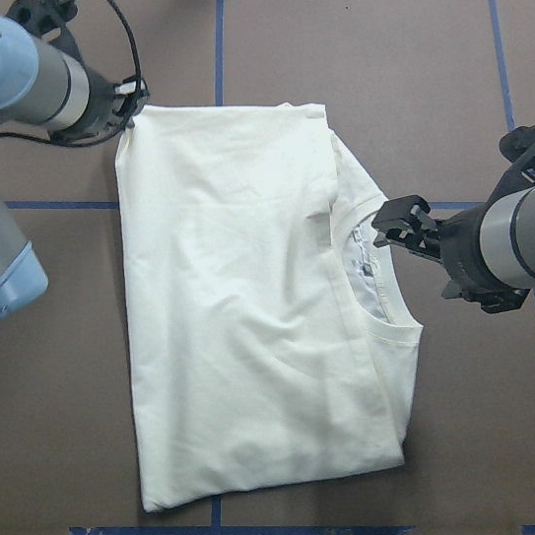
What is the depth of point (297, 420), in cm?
79.3
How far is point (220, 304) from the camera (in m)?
0.826
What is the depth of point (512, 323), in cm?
85.0
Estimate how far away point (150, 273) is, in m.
0.835
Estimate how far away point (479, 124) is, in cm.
94.4
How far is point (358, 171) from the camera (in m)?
0.911
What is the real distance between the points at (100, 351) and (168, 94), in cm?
37.9
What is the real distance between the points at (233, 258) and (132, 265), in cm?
12.5
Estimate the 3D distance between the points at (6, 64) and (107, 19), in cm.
54.0
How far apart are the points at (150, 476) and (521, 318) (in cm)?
48.8
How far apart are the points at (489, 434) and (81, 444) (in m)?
0.469
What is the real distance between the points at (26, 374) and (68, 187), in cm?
25.0
